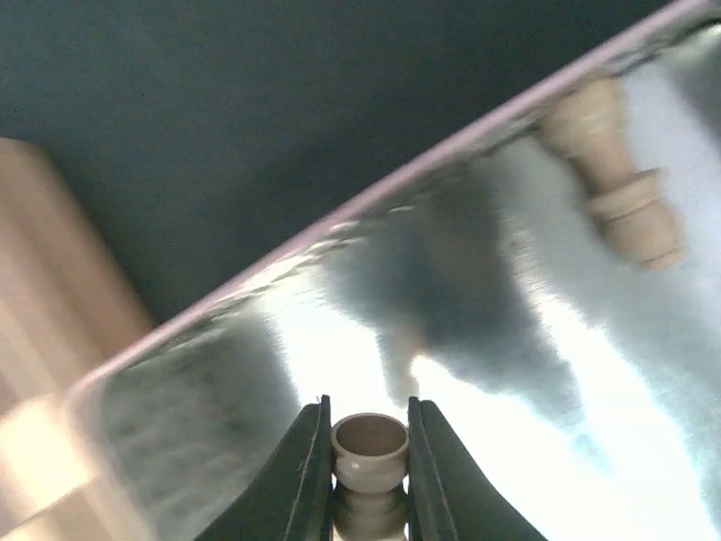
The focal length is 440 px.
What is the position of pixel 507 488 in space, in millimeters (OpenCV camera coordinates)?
(42, 60, 121)

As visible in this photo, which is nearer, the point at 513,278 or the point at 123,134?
the point at 513,278

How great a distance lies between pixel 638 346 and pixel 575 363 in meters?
0.015

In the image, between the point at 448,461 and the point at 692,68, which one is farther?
the point at 692,68

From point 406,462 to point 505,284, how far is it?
5.4 cm

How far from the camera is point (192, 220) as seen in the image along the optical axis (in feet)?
0.450

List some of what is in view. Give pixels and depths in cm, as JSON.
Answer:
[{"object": "tray floor", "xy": [563, 372], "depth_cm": 11.3}]

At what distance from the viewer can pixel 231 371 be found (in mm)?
137

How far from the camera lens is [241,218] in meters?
0.133

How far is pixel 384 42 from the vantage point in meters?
0.116

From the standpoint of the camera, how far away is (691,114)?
9.8 cm

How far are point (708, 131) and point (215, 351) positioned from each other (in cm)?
14.1

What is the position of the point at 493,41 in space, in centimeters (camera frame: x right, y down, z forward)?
(3.5, -5.8, 10.9)

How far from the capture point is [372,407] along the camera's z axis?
0.127m

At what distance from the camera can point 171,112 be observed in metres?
0.134

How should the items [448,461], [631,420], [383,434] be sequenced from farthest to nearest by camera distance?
[631,420]
[383,434]
[448,461]

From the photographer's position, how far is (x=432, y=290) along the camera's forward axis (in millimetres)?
118

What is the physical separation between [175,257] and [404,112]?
0.084 meters
